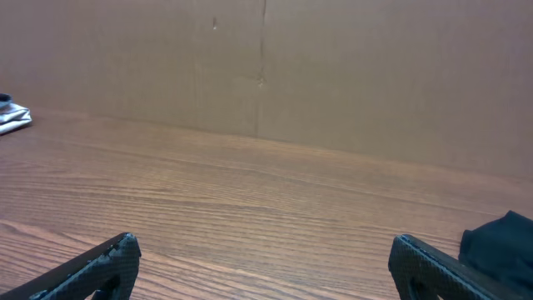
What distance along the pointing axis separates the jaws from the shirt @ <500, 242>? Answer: 18.3 centimeters.
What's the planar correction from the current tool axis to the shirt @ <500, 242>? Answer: Go 28.9 centimeters right and 17.0 centimeters down.
